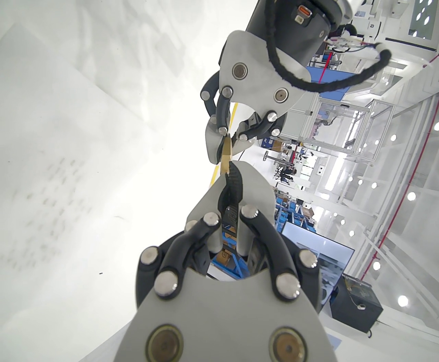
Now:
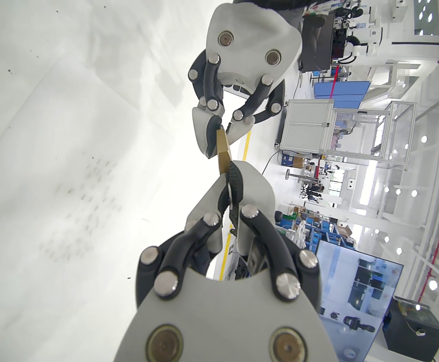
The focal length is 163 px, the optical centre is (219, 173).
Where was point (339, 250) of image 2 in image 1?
[302, 232]
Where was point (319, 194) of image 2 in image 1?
[291, 177]
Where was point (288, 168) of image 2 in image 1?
[267, 150]
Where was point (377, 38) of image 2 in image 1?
[374, 32]
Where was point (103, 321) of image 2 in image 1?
[76, 313]
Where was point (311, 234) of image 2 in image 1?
[279, 213]
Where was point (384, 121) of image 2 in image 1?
[362, 117]
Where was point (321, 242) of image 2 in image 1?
[287, 223]
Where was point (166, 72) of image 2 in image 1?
[149, 50]
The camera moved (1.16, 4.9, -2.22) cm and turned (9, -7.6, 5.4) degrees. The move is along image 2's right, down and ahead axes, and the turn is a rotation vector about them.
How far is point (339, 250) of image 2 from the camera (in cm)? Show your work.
Match in image 1: (302, 232)
Lens distortion: too large to triangulate
Depth ≈ 176.6 cm
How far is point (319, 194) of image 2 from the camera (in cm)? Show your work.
Match in image 1: (291, 177)
Lens distortion: small
Corrected for the turn = (291, 177) rotated by (-9, 7.6, -5.4) degrees = (321, 196)
Parallax in x = 321 − 319 = 2 px, too small to triangulate
Depth ≈ 644.0 cm
